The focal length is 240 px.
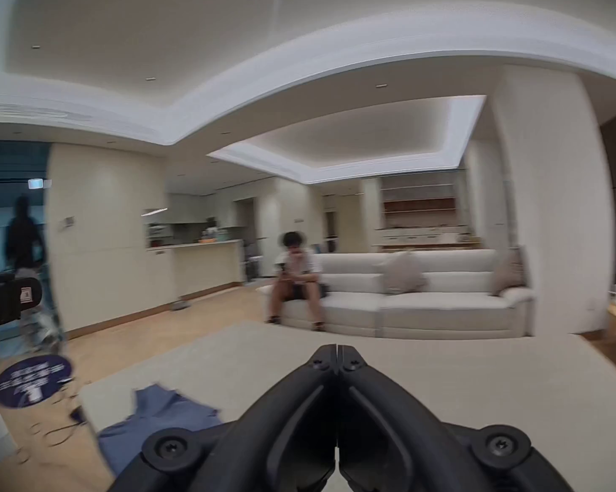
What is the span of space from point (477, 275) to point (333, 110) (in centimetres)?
233.3

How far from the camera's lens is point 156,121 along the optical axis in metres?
2.495

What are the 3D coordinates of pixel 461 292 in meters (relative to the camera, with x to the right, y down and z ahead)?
(1.475, 0.459, 1.969)

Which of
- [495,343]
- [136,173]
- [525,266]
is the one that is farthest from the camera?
[136,173]

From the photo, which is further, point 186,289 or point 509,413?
point 186,289

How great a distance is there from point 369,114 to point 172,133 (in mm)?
2769

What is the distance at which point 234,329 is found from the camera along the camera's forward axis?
54.27 inches

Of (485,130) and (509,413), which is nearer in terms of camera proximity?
(509,413)

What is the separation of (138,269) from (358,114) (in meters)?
3.789

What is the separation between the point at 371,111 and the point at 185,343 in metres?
3.627

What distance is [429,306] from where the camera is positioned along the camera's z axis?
5.777 feet

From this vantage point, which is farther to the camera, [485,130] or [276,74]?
[485,130]

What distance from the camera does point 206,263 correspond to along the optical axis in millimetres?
4248

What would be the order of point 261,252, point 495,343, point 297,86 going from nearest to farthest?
point 495,343
point 297,86
point 261,252

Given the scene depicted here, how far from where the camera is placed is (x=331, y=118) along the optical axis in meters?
3.149

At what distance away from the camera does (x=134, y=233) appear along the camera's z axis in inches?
111.78

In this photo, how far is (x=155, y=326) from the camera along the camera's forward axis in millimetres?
2592

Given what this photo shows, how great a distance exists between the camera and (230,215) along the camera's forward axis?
6.047 m

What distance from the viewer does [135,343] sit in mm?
2038

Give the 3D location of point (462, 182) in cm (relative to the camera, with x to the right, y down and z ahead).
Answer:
(361.6, -152.9, 476.5)

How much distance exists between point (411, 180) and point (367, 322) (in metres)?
4.518

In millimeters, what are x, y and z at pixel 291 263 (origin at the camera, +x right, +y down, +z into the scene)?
(-163, 168, 2363)

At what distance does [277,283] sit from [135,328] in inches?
79.48
